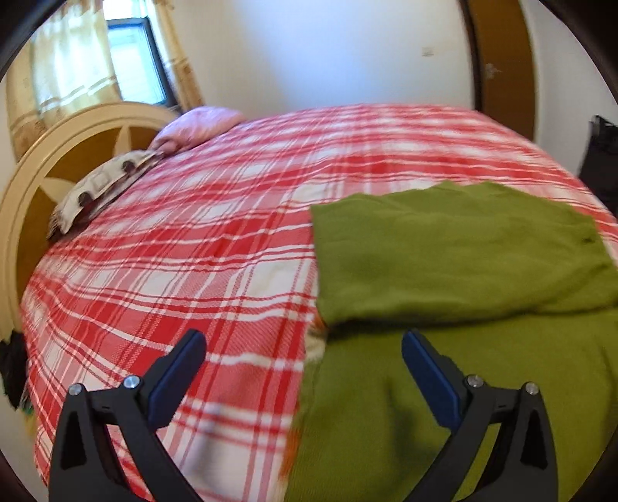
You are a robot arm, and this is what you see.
**Depth of the spot at (x=209, y=397) from the viewer? Answer in millimetres.**
Around 136 millimetres.

**Which is closer to where the photo was taken from, the spot at (x=304, y=379) or the pink pillow? Not visible? Then just say "skip".**
The spot at (x=304, y=379).

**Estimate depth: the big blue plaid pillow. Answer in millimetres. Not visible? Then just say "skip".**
skip

